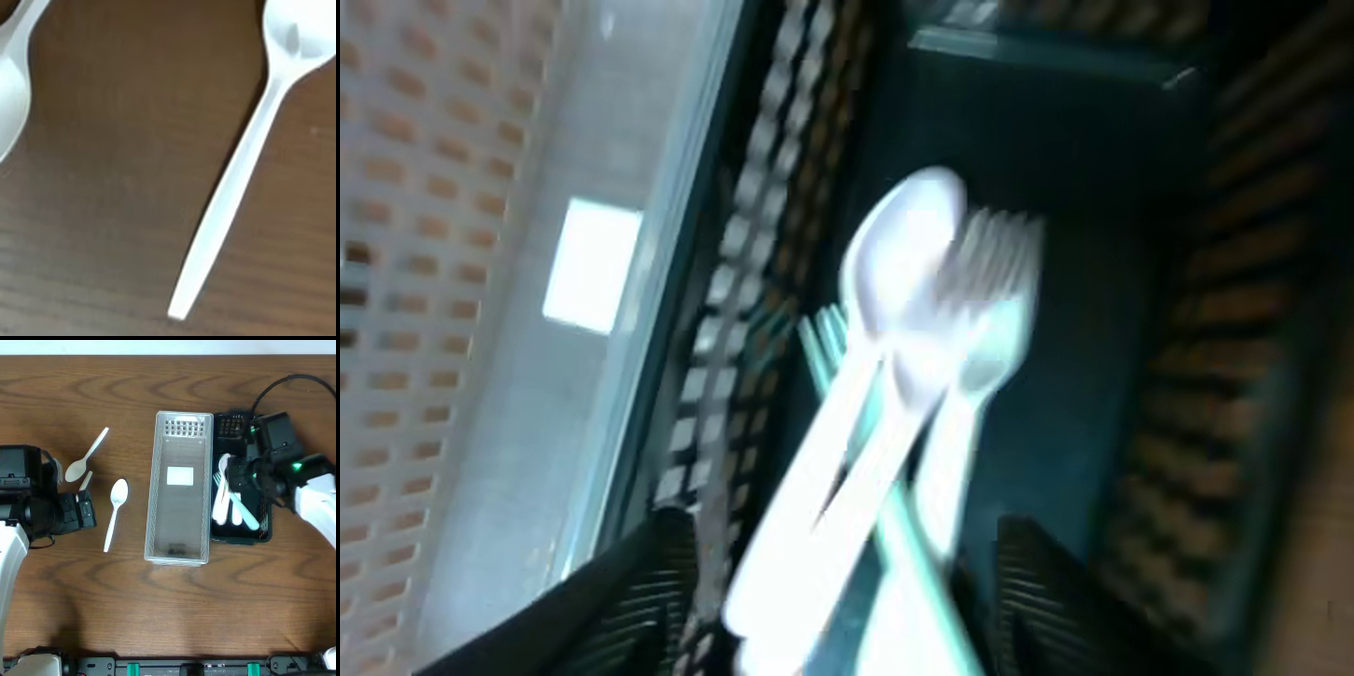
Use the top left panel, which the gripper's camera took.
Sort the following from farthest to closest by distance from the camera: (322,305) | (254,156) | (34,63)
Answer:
(322,305)
(254,156)
(34,63)

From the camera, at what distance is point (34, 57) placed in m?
0.202

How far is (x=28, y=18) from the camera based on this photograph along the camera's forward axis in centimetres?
19.6

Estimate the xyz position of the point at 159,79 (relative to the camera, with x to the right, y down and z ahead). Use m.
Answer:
(-0.003, -0.033, 0.215)

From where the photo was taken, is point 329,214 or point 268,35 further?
point 329,214

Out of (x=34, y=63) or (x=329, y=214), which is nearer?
(x=34, y=63)

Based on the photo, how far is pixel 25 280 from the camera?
213 mm

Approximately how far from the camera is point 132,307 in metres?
0.226

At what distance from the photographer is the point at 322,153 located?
238 millimetres

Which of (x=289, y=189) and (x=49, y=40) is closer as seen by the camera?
(x=49, y=40)

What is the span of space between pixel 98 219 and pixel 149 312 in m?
0.045

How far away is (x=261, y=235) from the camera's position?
23.7 centimetres

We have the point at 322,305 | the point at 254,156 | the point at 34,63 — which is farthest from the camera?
the point at 322,305

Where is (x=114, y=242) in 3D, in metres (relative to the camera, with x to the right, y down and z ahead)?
(-0.021, 0.029, 0.220)

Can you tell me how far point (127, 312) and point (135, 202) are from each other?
0.149 feet

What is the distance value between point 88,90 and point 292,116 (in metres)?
0.083

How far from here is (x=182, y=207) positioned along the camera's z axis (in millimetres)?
226

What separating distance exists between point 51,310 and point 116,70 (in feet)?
0.313

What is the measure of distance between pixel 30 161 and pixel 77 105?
27 mm

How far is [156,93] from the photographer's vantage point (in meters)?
0.216

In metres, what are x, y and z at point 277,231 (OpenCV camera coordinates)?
(0.045, 0.027, 0.238)

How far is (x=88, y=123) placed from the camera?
21.1 centimetres

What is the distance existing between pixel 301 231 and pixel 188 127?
2.65 inches
